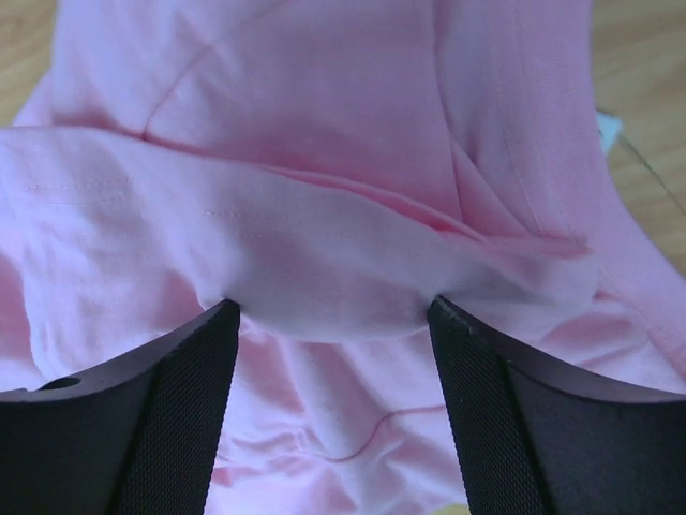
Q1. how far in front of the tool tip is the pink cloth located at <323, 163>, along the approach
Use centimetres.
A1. Something like 2.6 cm.

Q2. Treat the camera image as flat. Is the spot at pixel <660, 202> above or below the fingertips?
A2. In the camera image, the spot at pixel <660, 202> is above the fingertips.

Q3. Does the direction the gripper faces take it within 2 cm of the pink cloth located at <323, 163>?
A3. no

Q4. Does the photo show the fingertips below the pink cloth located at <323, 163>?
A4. Yes.

